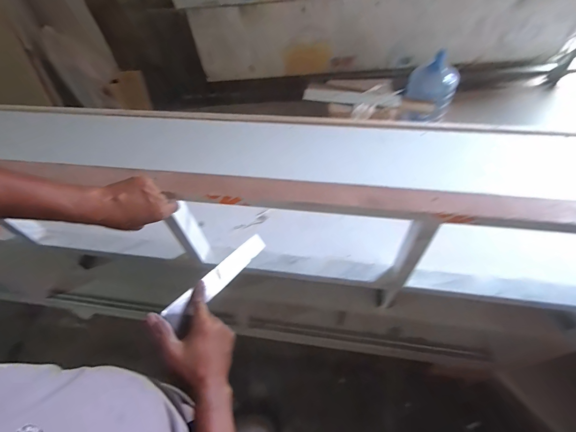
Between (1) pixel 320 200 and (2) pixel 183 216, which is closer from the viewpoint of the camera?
(1) pixel 320 200

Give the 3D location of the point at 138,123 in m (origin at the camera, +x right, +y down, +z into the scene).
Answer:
(-0.563, -0.348, 1.158)

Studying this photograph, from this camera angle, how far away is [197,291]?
527 millimetres

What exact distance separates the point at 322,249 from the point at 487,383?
134.2 cm

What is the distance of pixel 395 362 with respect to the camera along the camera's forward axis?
4.157ft

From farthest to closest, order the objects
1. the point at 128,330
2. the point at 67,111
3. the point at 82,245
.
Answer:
the point at 128,330
the point at 67,111
the point at 82,245

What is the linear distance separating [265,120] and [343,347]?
0.981 metres

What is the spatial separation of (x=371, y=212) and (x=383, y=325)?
82.9 cm

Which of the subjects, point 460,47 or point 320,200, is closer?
point 320,200

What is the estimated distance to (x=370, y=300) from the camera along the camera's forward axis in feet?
2.933

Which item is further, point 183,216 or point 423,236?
point 183,216

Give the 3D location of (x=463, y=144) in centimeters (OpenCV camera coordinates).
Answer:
(56.9, -23.3, 99.9)

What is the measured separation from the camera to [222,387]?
0.452m

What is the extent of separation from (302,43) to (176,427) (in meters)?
2.278

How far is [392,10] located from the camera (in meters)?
2.005

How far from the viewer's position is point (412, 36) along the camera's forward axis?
2.149 metres

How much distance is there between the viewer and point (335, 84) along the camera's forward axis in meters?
2.070

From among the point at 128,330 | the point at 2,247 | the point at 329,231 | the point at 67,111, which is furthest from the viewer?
the point at 2,247

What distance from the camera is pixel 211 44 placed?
2.085 m

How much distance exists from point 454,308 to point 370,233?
1.634 feet

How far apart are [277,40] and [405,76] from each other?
3.132 feet

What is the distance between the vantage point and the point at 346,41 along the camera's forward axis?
2.137 meters

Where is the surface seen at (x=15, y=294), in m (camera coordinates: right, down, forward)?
(-1.605, 0.466, 1.818)
